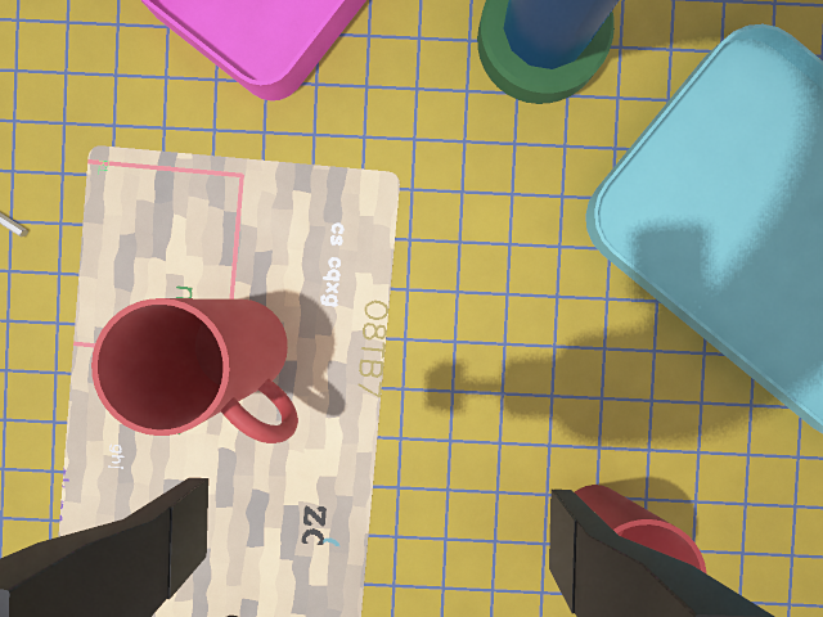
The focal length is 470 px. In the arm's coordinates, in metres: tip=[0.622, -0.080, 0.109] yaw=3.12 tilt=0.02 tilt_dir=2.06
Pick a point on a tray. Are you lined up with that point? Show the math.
Tray: pixel (733, 211)
Where the gripper would land: (398, 390)
Error right in the image ≈ 0.233 m
Error up in the image ≈ 0.134 m
Image right, in the arm's axes = (cos(yaw), sin(yaw)) = (cos(3.12), sin(3.12)) = (-1.000, 0.022)
Image up, in the arm's axes = (-sin(yaw), cos(yaw)) = (-0.022, -1.000)
Move = error right × image right + error up × image up = 0.233 × (-1.000, 0.022) + 0.134 × (-0.022, -1.000) = (-0.236, -0.129) m
New position = tip + move = (0.622, -0.080) + (-0.236, -0.129) = (0.386, -0.209) m
Length of the move = √((-0.236)² + (-0.129)²) = 0.269 m
Lined up (within 0.02 m)? 0.269 ≥ 0.02, so no
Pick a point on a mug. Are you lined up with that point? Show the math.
Mug: pixel (183, 365)
Where the gripper would land: (398, 390)
Error right in the image ≈ -0.142 m
Error up in the image ≈ 0.018 m
Image right, in the arm's axes = (cos(yaw), sin(yaw)) = (cos(3.12), sin(3.12)) = (-1.000, 0.022)
Image up, in the arm's axes = (-sin(yaw), cos(yaw)) = (-0.022, -1.000)
Move = error right × image right + error up × image up = -0.142 × (-1.000, 0.022) + 0.018 × (-0.022, -1.000) = (0.142, -0.021) m
New position = tip + move = (0.622, -0.080) + (0.142, -0.021) = (0.764, -0.101) m
Length of the move = √(0.142² + (-0.021)²) = 0.144 m
Lined up (within 0.02 m)? 0.144 ≥ 0.02, so no
